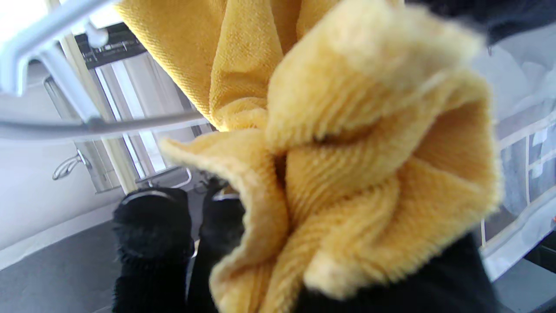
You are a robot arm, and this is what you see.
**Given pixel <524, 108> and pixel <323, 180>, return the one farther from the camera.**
Pixel <524, 108>.

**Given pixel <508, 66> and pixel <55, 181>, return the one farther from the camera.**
Pixel <508, 66>.

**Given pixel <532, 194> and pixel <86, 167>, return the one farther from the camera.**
Pixel <532, 194>.

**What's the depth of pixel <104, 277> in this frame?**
48.4 cm.

